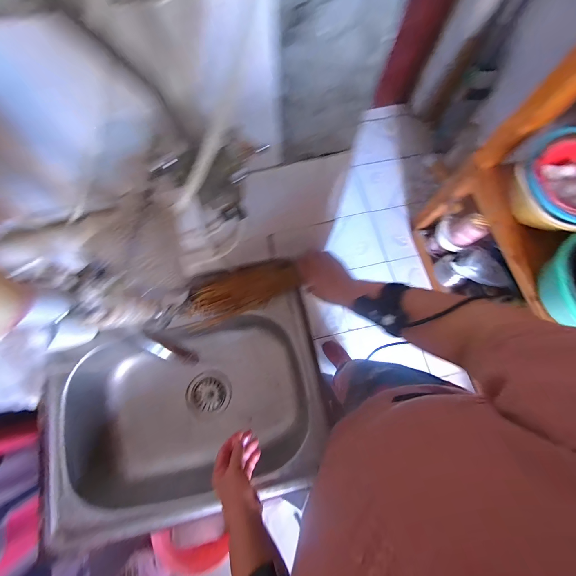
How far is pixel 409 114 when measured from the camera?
151.8cm

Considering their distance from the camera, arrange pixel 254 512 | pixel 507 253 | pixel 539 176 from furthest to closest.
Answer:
pixel 507 253
pixel 539 176
pixel 254 512

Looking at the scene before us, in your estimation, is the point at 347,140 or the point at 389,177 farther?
the point at 389,177

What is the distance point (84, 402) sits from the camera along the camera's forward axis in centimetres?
54.9

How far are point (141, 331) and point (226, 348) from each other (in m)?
0.361

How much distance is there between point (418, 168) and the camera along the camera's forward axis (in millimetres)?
1408

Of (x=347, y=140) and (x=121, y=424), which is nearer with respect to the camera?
(x=347, y=140)

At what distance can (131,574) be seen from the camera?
0.868m

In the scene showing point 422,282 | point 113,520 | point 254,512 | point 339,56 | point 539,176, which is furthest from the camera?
point 422,282

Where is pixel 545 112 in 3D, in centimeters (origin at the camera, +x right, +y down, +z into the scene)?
(71.7, -48.8, 73.3)

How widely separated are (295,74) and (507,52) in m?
1.495

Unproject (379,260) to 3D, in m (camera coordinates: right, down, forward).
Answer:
(0.461, -0.141, 1.333)

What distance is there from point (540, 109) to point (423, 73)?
869 millimetres

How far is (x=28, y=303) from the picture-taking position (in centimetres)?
13.7

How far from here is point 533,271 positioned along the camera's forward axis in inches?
32.00

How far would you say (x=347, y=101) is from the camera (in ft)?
0.790

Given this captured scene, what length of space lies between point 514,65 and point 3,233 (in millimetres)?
1723

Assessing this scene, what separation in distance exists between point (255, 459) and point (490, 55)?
1.743m

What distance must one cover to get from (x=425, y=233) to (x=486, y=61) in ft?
2.546

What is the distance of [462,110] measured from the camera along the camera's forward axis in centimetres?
129.7

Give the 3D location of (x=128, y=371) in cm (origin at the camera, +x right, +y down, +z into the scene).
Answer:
(-38.9, 20.2, 64.2)

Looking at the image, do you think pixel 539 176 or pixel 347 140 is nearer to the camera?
pixel 347 140

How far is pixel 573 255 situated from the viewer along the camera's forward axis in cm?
69.9
